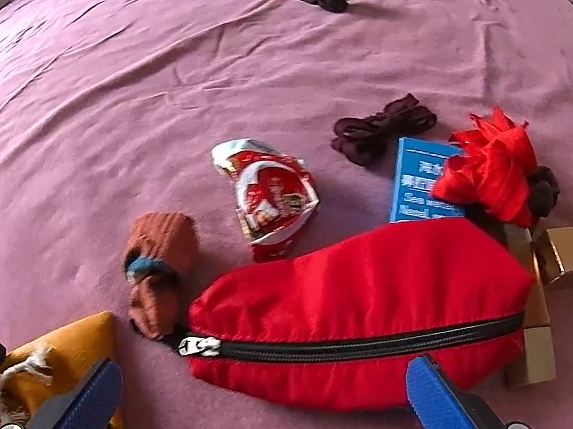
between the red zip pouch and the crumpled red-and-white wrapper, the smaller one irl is the crumpled red-and-white wrapper.
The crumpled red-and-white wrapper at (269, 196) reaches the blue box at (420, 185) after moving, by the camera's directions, 94 mm to the right, 4 mm up and 31 mm back.
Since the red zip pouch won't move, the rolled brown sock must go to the right in the image to meet it.
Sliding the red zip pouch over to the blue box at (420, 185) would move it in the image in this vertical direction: up.
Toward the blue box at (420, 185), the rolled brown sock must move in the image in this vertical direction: up.
